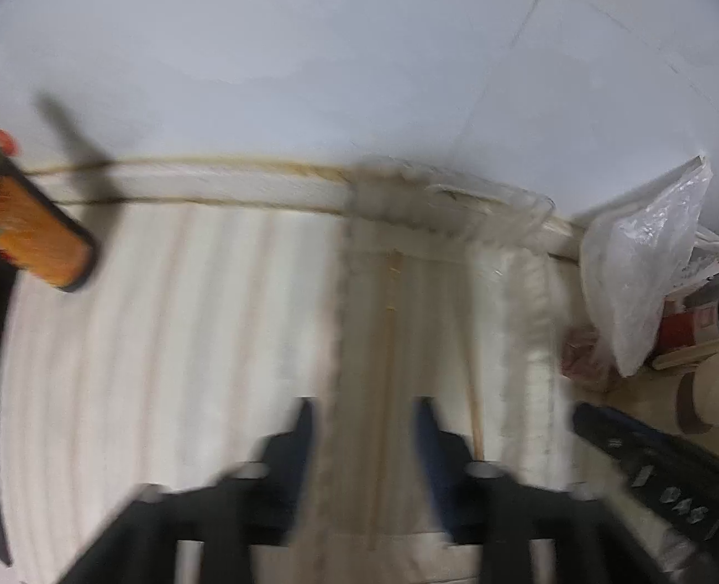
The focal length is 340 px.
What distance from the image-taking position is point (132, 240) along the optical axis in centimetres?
26.0

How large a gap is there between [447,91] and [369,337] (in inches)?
7.21

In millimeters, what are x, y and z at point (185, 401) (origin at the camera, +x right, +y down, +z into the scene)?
(-134, 83, 226)

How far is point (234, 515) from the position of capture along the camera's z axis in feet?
0.197

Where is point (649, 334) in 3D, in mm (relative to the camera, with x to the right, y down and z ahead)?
(210, 26, 177)

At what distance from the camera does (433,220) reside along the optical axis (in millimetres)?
283

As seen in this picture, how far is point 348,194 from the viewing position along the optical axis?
10.58 inches

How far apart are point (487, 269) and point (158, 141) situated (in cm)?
30.5

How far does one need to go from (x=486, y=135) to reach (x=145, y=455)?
1.139 feet

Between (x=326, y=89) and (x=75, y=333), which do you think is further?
(x=75, y=333)

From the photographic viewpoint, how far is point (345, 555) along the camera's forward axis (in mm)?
202

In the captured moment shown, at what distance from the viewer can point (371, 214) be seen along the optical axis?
11.25 inches

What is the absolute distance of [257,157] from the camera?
0.809 feet

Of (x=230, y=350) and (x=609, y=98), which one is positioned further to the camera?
(x=230, y=350)

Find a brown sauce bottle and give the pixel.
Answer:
[36, 236]

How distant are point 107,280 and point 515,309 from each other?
1.224 feet

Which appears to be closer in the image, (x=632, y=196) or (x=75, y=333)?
(x=632, y=196)

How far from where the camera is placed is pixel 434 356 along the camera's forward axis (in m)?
0.259

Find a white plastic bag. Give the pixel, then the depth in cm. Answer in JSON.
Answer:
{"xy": [641, 263], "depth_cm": 17.3}
